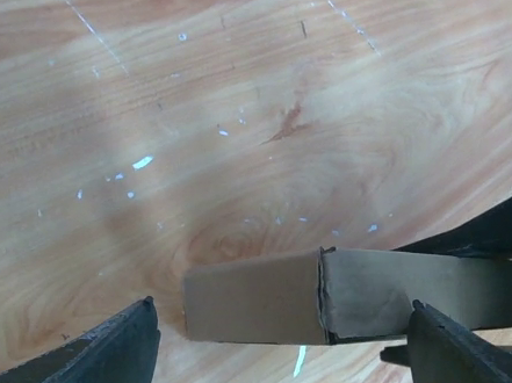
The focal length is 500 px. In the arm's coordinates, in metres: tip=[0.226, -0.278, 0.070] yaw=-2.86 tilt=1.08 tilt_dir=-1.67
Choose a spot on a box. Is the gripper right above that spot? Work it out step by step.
Box: pixel (323, 296)
Spot straight below the gripper: (281, 312)
Error right in the picture ≈ -0.001 m
Error up in the picture ≈ 0.005 m
Picture right, in the arm's axes = (cos(yaw), sin(yaw)) = (cos(-2.86), sin(-2.86)) = (-0.961, -0.278)
Picture up, in the arm's axes = (-sin(yaw), cos(yaw)) = (0.278, -0.961)
Move = error right * picture right + error up * picture up = -0.001 * (-0.961, -0.278) + 0.005 * (0.278, -0.961) = (0.002, -0.005) m
New position = tip + move = (0.226, -0.278) + (0.002, -0.005) = (0.228, -0.283) m
Length of the move = sqrt(0.002^2 + (-0.005)^2) = 0.005 m
Lined up (within 0.02 m)? 0.005 < 0.02, so yes
